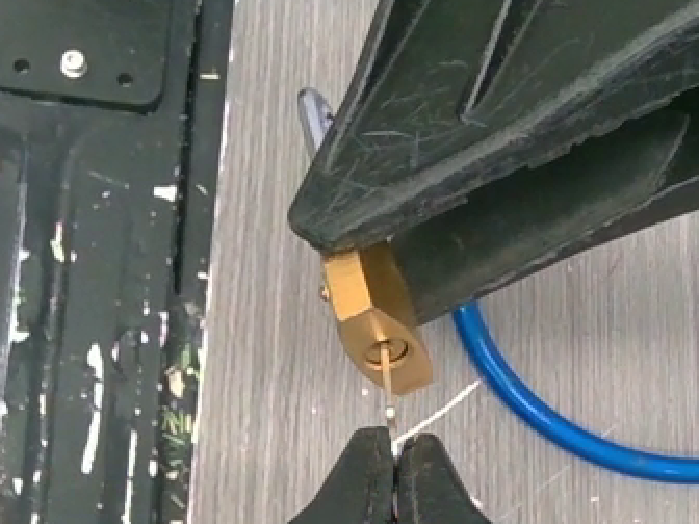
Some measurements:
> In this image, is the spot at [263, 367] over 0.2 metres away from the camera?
Yes.
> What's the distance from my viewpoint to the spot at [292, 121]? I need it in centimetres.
40.5
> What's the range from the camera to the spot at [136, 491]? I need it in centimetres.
35.0
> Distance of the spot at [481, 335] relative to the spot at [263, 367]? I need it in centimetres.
9.4
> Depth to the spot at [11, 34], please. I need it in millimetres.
381
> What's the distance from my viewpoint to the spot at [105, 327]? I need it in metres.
0.364
